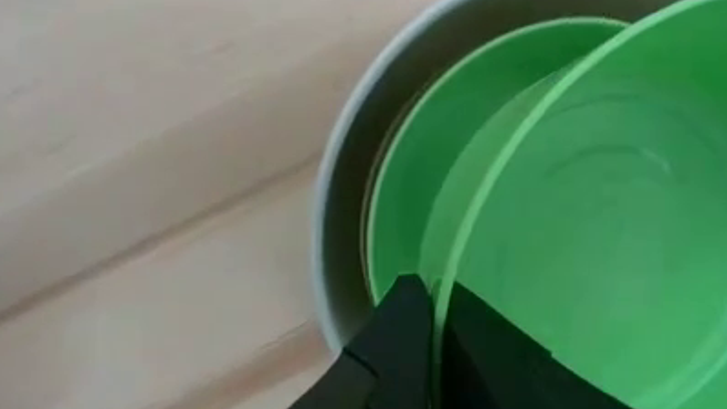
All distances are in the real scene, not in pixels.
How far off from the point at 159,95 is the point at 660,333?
171 mm

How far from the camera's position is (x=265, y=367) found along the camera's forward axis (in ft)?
0.75

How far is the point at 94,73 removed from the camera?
198 millimetres

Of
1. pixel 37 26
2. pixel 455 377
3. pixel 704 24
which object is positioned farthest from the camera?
pixel 37 26

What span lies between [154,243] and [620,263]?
0.502 ft

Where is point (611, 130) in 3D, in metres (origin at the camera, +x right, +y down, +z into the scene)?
(0.058, -0.017, 0.138)

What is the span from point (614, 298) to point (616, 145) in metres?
0.04

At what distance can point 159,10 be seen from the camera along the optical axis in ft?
0.65

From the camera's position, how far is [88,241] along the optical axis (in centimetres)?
20.7

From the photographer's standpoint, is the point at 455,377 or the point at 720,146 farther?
the point at 720,146

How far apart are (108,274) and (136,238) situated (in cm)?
1.6

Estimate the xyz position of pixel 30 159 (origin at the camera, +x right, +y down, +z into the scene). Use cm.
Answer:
(-11.2, -1.5, 19.9)

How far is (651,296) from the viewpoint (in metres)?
0.15

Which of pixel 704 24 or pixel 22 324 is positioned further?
pixel 22 324

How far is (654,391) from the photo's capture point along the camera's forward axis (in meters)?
0.15

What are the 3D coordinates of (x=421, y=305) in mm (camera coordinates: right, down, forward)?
(9, 16, 93)

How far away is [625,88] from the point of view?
0.438 ft

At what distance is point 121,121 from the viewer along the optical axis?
0.20m

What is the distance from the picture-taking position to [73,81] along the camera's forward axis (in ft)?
0.65

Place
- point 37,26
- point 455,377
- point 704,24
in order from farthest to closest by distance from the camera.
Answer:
point 37,26
point 704,24
point 455,377

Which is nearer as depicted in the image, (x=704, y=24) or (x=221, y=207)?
(x=704, y=24)

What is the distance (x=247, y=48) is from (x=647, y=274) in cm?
14.6

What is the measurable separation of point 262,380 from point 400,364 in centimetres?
16.9
